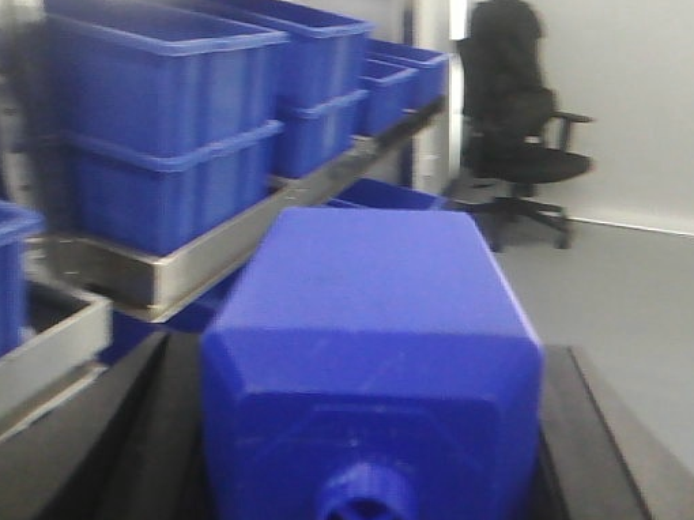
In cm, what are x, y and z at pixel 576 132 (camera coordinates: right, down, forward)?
(136.1, -75.8, 399.5)

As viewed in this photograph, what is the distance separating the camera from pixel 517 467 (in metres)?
0.084

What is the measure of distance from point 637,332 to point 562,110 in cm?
161.9

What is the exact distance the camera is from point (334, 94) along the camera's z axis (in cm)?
144.2

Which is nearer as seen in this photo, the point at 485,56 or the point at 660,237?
the point at 485,56

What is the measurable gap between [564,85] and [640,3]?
57.5 cm

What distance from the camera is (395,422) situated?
8.0 centimetres

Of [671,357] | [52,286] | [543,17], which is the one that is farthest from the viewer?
[543,17]

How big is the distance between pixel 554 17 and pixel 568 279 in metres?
1.617

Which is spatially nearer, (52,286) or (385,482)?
(385,482)

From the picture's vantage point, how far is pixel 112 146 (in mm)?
929

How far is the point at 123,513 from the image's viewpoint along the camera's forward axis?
0.259ft

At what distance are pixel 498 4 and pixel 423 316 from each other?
12.817ft

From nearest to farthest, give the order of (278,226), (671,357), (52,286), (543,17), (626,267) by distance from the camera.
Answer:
(278,226) → (52,286) → (671,357) → (626,267) → (543,17)

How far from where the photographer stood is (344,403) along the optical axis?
0.079 meters

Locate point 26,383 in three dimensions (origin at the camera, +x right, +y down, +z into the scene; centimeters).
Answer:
(-36.2, 13.9, 77.3)

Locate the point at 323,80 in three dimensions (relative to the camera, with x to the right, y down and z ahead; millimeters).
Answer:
(-49, -365, 1362)

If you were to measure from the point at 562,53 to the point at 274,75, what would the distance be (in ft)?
10.627

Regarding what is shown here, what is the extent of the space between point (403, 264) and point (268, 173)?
112.9 centimetres

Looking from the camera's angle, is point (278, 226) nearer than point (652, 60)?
Yes

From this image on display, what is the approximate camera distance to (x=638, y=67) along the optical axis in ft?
12.506

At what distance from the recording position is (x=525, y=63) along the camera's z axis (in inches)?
140.67

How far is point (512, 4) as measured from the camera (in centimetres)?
364.0
